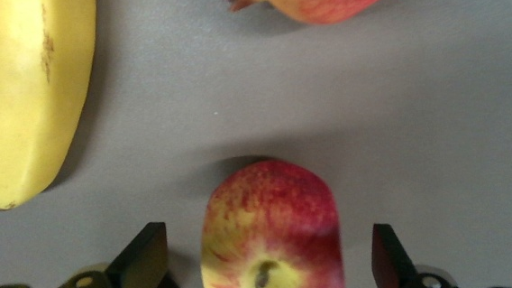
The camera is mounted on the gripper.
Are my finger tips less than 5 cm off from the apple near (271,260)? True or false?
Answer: True.
